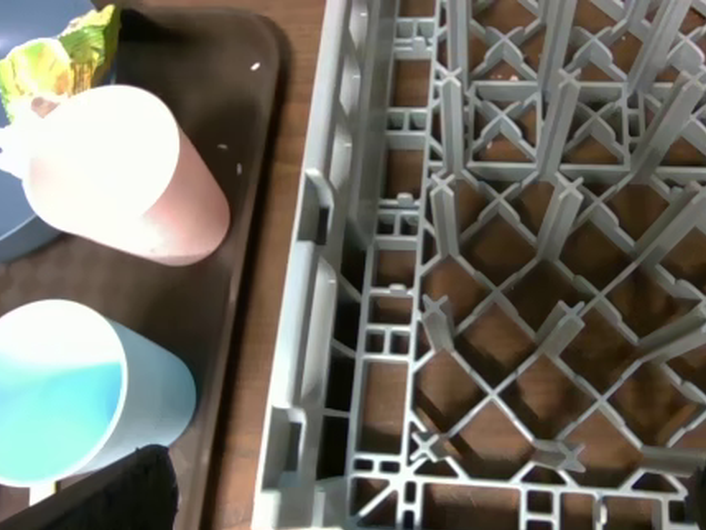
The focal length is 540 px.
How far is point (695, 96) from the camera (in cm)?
23.0
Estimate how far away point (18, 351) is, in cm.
24.1
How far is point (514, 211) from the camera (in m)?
0.310
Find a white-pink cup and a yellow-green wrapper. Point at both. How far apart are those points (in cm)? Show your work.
White-pink cup: at (120, 183), depth ≈ 27.1 cm
Yellow-green wrapper: at (50, 73), depth ≈ 32.4 cm
Difference in the image plane ≈ 10.9 cm
Depth difference = 32.4 - 27.1 = 5.3 cm
Total distance = sqrt(difference in the image plane^2 + depth difference^2) = sqrt(10.9^2 + 5.3^2) = 12.1 cm
